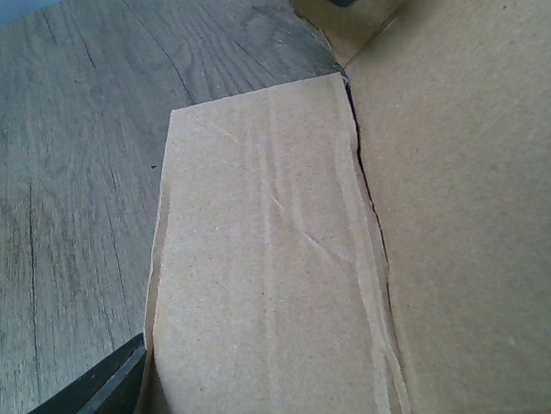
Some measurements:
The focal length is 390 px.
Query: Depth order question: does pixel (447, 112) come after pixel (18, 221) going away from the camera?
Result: No
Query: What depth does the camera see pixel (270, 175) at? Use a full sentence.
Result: Pixel (270, 175) sits 10.1 cm from the camera.
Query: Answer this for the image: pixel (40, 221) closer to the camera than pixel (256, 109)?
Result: No
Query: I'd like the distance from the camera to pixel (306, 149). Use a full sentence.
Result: From where the picture was taken, pixel (306, 149) is about 10.4 cm away.
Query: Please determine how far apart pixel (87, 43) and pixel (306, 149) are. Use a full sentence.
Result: The straight-line distance between pixel (87, 43) and pixel (306, 149) is 39.0 cm.
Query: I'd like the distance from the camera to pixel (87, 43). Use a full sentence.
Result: The range from the camera to pixel (87, 43) is 39.9 cm.
